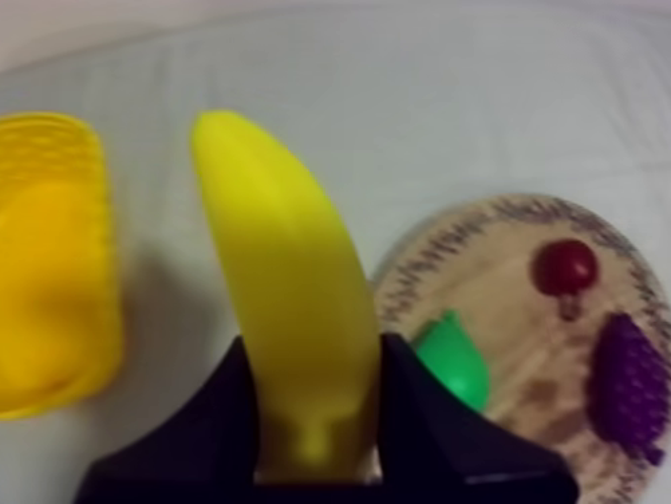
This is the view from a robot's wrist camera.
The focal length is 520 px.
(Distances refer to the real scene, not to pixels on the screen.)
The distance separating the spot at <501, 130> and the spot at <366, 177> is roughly 0.148 m.
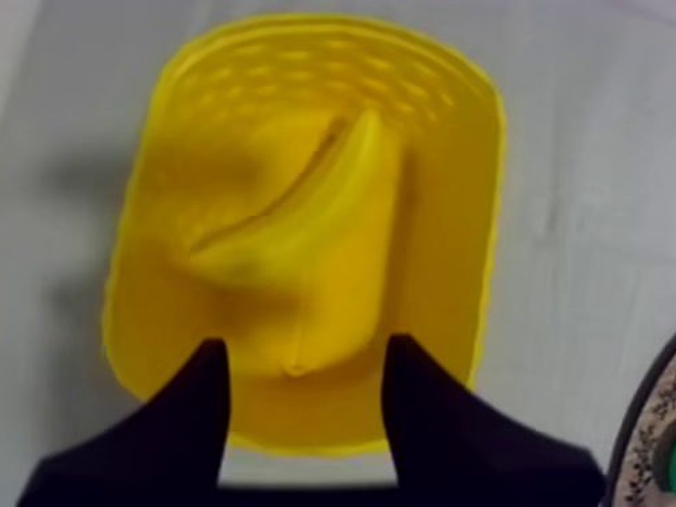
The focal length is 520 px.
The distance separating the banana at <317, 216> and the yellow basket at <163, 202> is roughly 0.109 m.
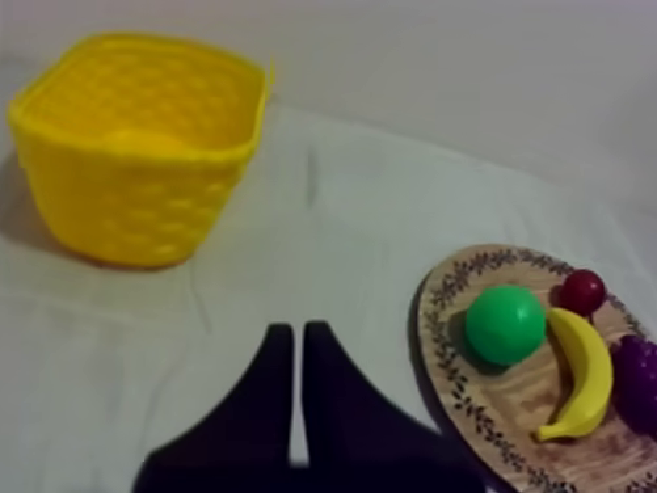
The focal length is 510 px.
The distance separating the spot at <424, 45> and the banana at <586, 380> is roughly 0.472 m.
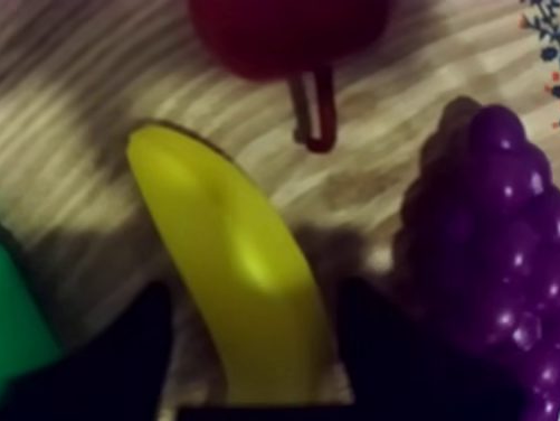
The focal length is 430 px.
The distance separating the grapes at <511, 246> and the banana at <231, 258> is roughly 0.073 m.
